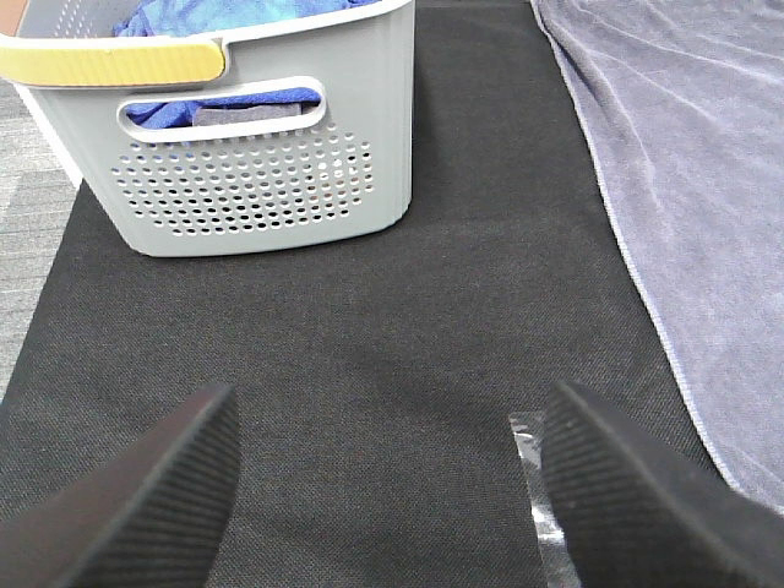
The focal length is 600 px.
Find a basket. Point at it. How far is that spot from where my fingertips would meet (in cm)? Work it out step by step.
Where the fingertips would meet: pixel (389, 426), depth ≈ 12.1 cm
Basket: pixel (316, 177), depth ≈ 41.3 cm
Ahead = object depth − fingertip depth = 41.3 − 12.1 = 29.2 cm
Right of the fingertips ≈ -5.0 cm
Down from the fingertips ≈ -9.3 cm
Distance = √(ahead² + right² + down²) = √(29.2² + (-5.0)² + (-9.3)²) = 31.1 cm
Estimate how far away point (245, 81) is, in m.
0.342
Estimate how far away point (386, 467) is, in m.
0.359
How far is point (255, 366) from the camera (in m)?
0.407
